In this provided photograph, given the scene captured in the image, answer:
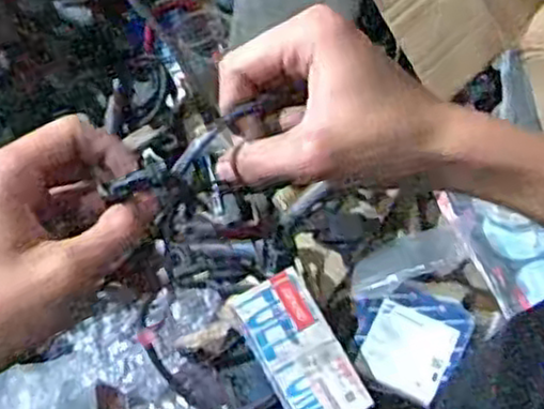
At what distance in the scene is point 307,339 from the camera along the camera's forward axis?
0.750 m

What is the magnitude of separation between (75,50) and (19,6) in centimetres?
7.2

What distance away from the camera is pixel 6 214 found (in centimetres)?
32.5

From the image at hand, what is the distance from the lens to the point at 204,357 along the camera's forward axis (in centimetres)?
83.5

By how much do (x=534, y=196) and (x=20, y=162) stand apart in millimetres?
229

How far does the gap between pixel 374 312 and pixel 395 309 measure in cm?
2.3

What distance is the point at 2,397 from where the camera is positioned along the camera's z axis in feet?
2.496

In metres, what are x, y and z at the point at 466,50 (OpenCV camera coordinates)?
(0.189, -0.149, 0.756)

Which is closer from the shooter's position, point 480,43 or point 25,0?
point 480,43

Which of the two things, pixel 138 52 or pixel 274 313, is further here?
pixel 138 52

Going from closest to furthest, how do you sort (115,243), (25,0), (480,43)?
(115,243) < (480,43) < (25,0)

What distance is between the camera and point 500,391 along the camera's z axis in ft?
1.886

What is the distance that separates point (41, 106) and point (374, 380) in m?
0.463

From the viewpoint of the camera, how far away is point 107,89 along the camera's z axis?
2.944 ft

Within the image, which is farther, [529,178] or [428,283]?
[428,283]

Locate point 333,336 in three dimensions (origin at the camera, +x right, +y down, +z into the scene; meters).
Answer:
(0.060, 0.127, 0.748)

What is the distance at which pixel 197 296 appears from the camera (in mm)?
863

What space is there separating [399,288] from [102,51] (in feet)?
1.384

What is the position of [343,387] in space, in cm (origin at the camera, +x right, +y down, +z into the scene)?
(6.8, 17.3, 73.7)

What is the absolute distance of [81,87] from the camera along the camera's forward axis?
0.886m

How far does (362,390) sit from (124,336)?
27.3 cm

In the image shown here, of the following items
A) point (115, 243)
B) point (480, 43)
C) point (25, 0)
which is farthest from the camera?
point (25, 0)

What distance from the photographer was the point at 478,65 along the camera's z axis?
0.763 metres
